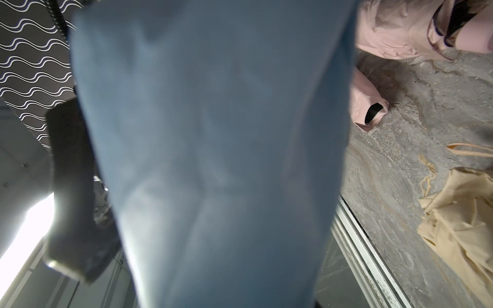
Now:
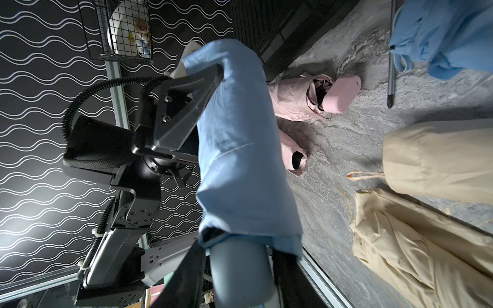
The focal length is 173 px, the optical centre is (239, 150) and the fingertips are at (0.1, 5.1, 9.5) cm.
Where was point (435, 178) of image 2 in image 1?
out of view
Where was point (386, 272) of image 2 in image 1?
[458, 262]
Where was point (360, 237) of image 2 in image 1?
[435, 219]
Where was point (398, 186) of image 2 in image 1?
out of view
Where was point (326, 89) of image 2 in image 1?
[472, 9]
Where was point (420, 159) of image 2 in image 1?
out of view
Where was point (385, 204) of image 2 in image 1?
[492, 191]
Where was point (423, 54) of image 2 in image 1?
out of view
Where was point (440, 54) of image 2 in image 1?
out of view
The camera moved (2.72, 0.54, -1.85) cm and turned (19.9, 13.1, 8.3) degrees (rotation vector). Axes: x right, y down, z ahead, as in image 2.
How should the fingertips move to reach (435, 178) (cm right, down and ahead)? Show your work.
In image 1: out of view, so can't triangulate
Estimated depth ≈ 15.6 cm
Right of the camera ≈ 17.8 cm
Down from the camera ≈ 2.3 cm
From the fingertips = (right, down, depth) − fingertips = (17.8, 2.3, 15.6) − (0.1, 5.1, 9.5) = (17.7, -2.8, 6.1) cm
Is that point where the fingertips would close? no
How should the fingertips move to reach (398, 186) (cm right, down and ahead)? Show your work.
In image 1: out of view, so can't triangulate
Estimated depth ≈ 19.0 cm
Right of the camera ≈ 17.6 cm
Down from the camera ≈ 3.7 cm
From the fingertips = (right, down, depth) − fingertips = (17.6, 3.7, 19.0) − (0.1, 5.1, 9.5) = (17.5, -1.4, 9.5) cm
Is that point where the fingertips would close? no
